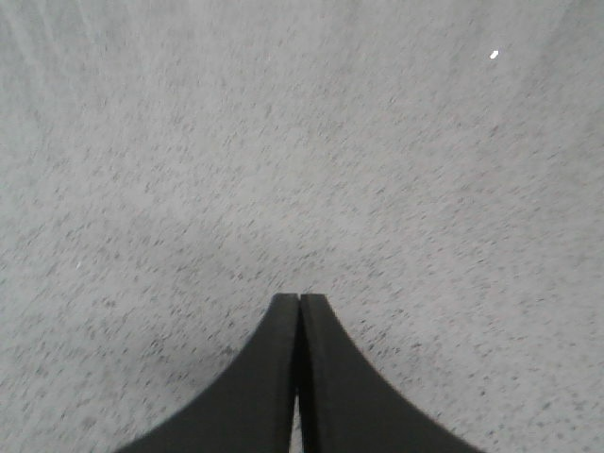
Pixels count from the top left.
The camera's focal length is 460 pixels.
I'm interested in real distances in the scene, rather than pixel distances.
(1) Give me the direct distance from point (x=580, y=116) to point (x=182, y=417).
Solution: The distance is about 0.473 m.
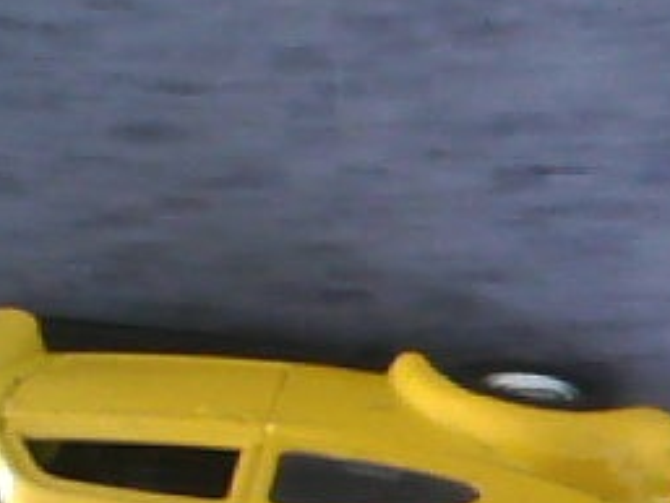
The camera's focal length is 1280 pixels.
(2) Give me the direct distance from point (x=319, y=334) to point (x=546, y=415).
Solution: The distance is about 0.029 m.
